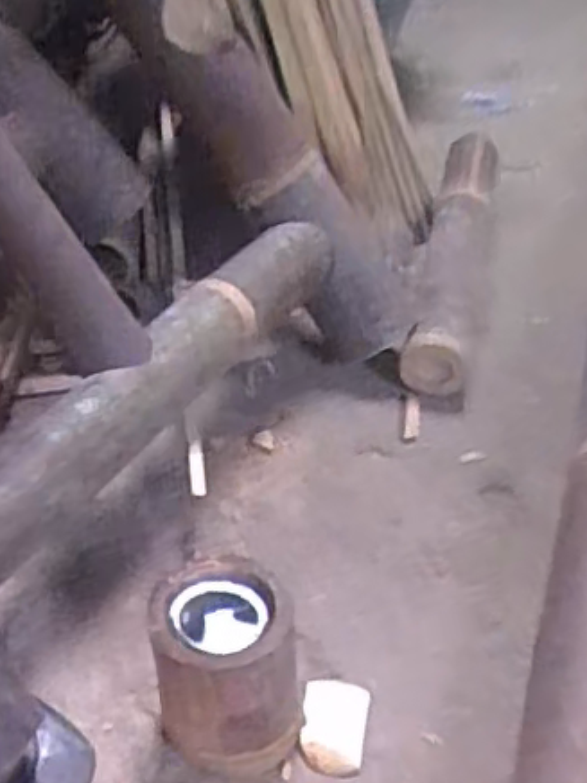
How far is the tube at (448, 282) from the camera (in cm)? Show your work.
Endpoints: (480, 133), (429, 400)
Real size ≈ 26.8 cm
Size in the image = sqrt((480 - 429)^2 + (400 - 133)^2) = 272 px
Focal length ≈ 1030 px
Distance = focal length * real size / size in the image = 1030 * 26.8 / 272 = 101.5 cm
